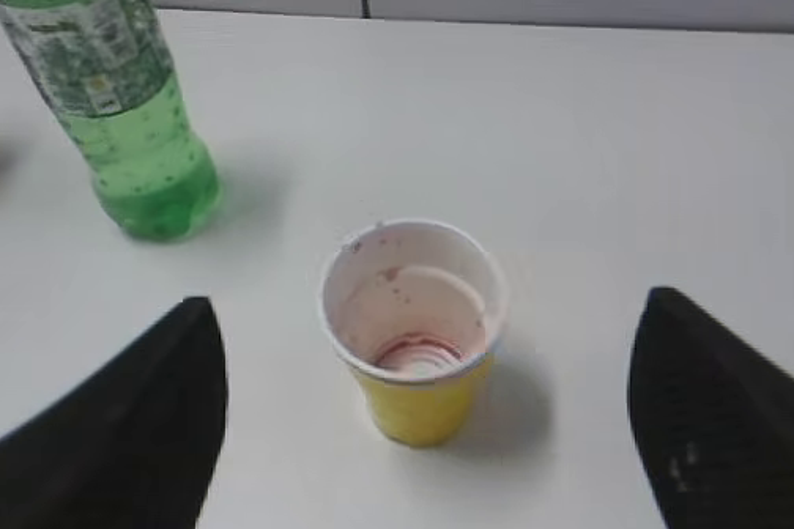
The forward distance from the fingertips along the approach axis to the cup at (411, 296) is 18.9 centimetres.
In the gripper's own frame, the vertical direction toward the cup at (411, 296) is down.
